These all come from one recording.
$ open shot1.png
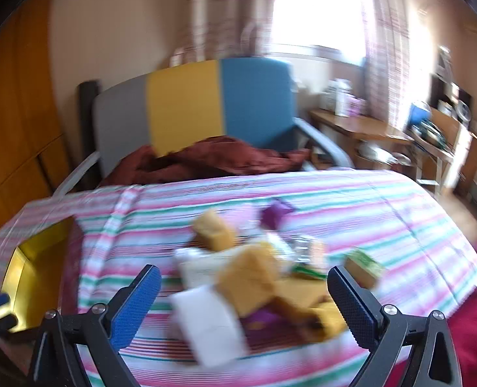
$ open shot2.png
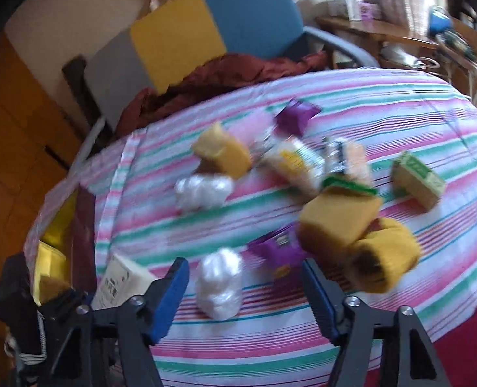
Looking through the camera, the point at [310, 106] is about 10.5 in away.
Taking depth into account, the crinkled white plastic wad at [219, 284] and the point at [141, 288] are 3.2 in apart.
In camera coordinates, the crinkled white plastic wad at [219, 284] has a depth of 6.5 in.
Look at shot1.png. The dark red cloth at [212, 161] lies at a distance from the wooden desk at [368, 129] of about 32.3 in.
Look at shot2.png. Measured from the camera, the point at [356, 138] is 9.4 in away.
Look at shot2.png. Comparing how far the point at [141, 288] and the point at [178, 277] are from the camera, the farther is the point at [141, 288].
